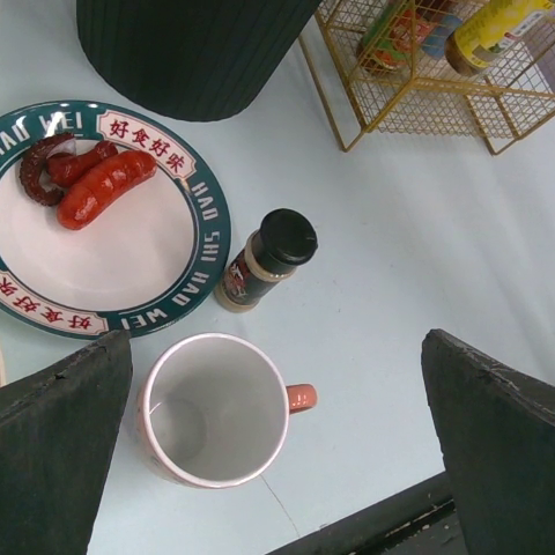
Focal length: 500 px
To place the yellow-labelled bottle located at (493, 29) at the mug, the robot would have to move it horizontally to the left in the image.
Compared with the mug, the green-rimmed plate located at (123, 274) sits to the left in the photo.
The answer for where the green-rimmed plate located at (123, 274) is vertically in the image relative to the mug is up.
the on-screen vertical direction for getting the green-rimmed plate located at (123, 274) to the yellow-labelled bottle is up
